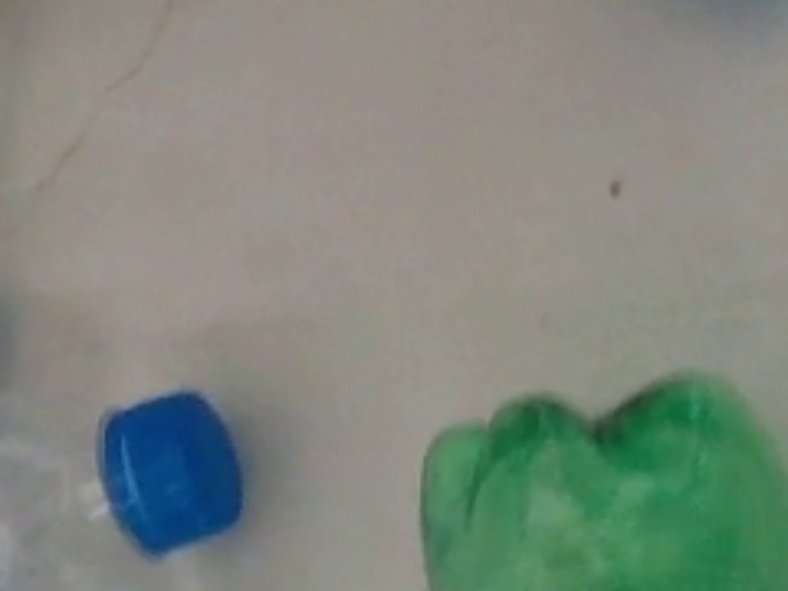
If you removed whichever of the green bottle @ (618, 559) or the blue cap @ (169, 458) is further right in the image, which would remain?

the blue cap

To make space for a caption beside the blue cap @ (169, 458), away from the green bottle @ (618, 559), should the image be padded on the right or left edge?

left

